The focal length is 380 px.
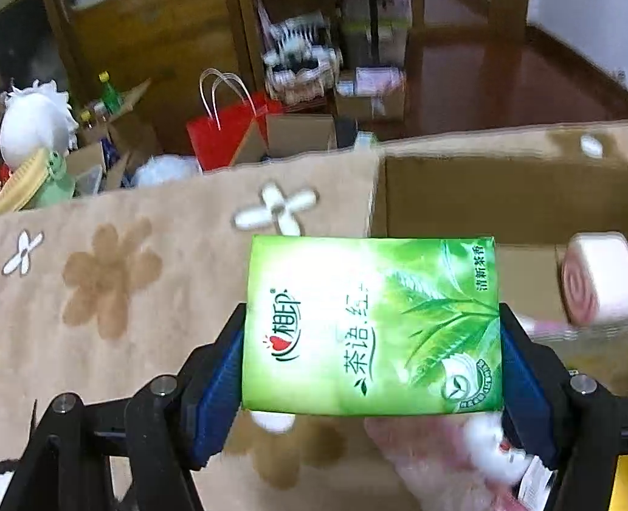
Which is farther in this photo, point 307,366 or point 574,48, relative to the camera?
point 574,48

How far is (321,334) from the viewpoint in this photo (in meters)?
0.098

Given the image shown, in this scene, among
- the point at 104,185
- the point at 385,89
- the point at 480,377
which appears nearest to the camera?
the point at 480,377

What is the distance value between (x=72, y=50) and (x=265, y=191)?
1.232 metres

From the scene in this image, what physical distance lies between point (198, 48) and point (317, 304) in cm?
137.2

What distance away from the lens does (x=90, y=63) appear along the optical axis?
44.21 inches

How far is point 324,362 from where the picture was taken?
0.316 ft

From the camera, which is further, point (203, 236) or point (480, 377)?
point (203, 236)

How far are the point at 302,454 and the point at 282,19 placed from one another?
1.448 m

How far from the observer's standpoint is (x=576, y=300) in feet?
0.806

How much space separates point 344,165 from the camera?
430mm

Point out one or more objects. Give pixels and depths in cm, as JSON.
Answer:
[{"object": "open cardboard box", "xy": [530, 185], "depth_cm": 25.5}, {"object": "red bag", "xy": [229, 130], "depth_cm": 80.5}, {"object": "pink swirl-roll plush", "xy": [603, 285], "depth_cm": 21.7}, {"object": "green tissue pack", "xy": [372, 325], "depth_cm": 9.7}, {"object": "pink-white plush", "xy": [451, 471], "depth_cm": 20.3}]

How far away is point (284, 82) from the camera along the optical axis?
3.648 ft

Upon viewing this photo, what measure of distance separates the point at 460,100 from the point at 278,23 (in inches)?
30.88

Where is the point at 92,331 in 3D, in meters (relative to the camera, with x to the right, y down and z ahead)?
(-0.232, 0.083, 0.336)

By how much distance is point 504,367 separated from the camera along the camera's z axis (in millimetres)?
88

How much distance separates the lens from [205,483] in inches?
9.42

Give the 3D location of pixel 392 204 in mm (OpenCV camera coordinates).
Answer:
(64, -42, 303)
